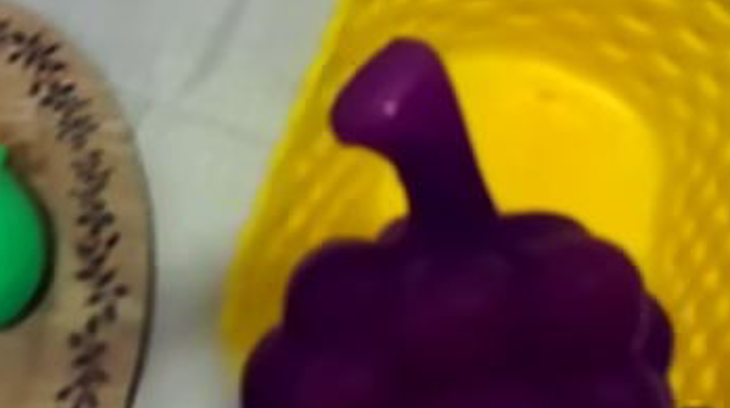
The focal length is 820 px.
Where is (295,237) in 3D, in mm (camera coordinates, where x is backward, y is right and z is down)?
(-266, -23, 11)

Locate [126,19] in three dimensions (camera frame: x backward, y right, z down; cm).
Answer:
(-39.4, -12.3, -9.3)

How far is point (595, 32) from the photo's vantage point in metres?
0.337

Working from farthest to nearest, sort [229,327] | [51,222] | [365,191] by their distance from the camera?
[51,222] > [365,191] > [229,327]

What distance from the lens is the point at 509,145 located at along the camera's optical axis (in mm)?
362

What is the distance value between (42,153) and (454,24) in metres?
0.194

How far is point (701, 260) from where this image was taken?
310mm

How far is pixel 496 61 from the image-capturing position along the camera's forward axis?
0.363 meters

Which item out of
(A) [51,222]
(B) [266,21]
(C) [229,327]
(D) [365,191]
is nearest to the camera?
(C) [229,327]

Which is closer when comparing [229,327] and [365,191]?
[229,327]

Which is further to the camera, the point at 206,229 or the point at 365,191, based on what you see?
the point at 206,229

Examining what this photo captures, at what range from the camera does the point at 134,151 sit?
13.90 inches

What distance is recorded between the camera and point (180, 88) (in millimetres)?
379

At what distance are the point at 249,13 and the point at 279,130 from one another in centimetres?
7.0

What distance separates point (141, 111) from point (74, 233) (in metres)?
0.067

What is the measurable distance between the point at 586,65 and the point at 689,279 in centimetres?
10.7

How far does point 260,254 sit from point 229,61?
0.550 ft

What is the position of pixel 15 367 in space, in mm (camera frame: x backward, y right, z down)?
(-328, -155, 67)

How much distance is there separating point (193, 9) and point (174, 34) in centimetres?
1.7

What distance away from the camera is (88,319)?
1.079ft

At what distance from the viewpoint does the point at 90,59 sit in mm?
381

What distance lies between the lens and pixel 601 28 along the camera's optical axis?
333 mm

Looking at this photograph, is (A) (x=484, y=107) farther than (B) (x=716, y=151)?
Yes
